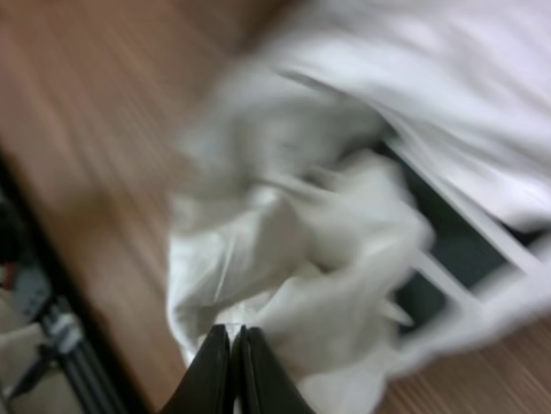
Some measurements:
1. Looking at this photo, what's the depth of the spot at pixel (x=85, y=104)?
Relative to the camera, the spot at pixel (x=85, y=104) sits at a depth of 35.2 cm.
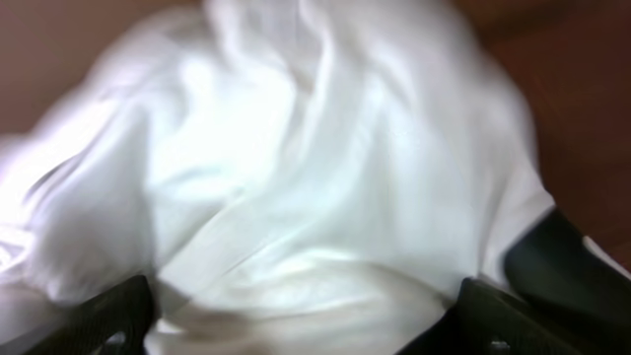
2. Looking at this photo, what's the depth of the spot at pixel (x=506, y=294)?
Relative to the camera, the spot at pixel (x=506, y=294) sits at a depth of 8.0 cm.
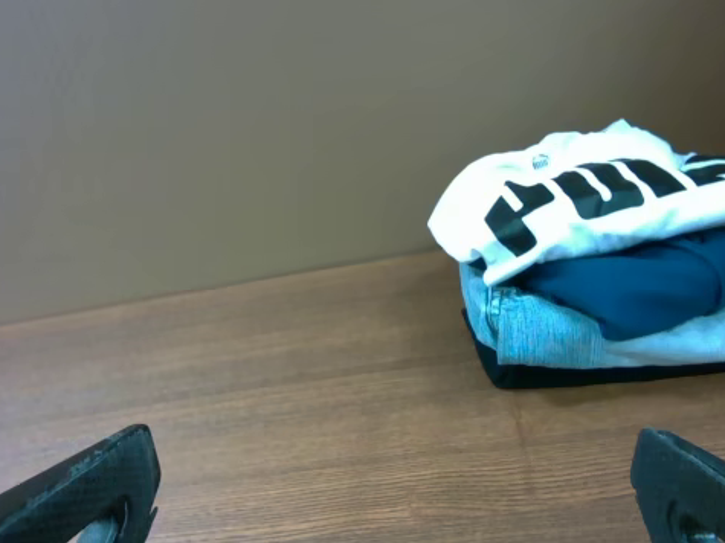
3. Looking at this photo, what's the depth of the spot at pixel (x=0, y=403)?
Relative to the camera, the spot at pixel (x=0, y=403) sits at a depth of 52.1 cm.
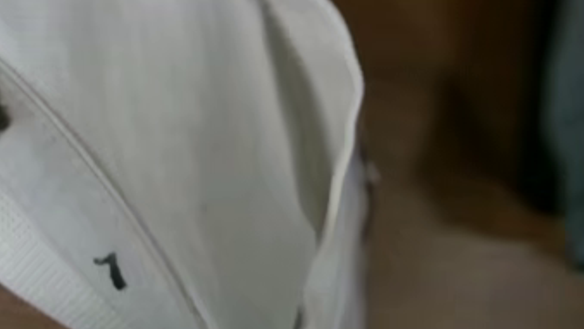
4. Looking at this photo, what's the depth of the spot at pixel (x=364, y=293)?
Relative to the camera, the spot at pixel (x=364, y=293) sits at a depth of 27.8 cm.
